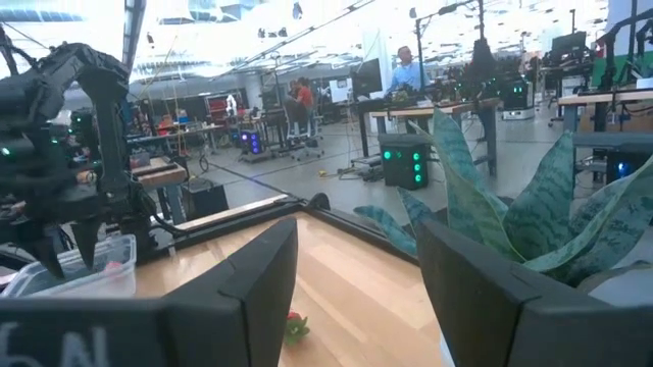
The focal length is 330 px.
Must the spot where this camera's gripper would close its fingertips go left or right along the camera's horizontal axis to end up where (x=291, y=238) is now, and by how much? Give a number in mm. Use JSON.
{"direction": "left", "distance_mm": 20}

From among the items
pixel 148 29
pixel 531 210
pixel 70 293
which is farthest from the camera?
pixel 148 29

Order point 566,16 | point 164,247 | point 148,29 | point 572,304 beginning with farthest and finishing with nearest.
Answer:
point 148,29 → point 566,16 → point 164,247 → point 572,304

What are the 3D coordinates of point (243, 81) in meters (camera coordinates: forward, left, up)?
(5.158, 1.280, 1.561)

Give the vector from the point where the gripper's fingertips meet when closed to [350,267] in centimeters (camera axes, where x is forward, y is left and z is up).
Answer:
(42.5, -2.9, -12.0)

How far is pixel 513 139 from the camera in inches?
162.78

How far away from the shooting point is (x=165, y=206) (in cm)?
213.9

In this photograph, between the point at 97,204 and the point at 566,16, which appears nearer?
the point at 97,204

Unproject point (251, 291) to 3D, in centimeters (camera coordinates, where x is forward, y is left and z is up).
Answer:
(6.5, 1.5, -2.2)

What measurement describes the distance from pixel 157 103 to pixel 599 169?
5328 millimetres

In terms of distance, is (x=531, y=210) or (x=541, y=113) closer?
(x=531, y=210)

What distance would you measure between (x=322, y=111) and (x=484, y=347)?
528.3 centimetres

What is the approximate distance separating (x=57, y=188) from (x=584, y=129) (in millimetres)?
3449

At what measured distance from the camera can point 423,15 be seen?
4.12m

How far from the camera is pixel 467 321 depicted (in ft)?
0.24

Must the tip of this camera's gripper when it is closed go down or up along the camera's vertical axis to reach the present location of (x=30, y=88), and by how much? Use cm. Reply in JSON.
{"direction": "up", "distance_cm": 14.5}

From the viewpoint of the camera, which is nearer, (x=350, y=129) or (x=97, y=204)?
(x=97, y=204)

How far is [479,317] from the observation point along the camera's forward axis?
0.07 metres

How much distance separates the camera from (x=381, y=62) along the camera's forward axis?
4532 millimetres

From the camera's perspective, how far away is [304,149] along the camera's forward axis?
5.32 metres

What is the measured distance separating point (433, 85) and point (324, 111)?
6.142 ft

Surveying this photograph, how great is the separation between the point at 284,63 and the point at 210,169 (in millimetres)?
1992

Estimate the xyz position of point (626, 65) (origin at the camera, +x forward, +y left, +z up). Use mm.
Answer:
(2560, -2342, 898)

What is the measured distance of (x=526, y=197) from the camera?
8.75 inches

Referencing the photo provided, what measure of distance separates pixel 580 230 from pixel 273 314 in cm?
22.8

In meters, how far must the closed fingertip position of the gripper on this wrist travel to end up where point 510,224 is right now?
0.17

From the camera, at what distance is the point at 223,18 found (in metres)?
4.92
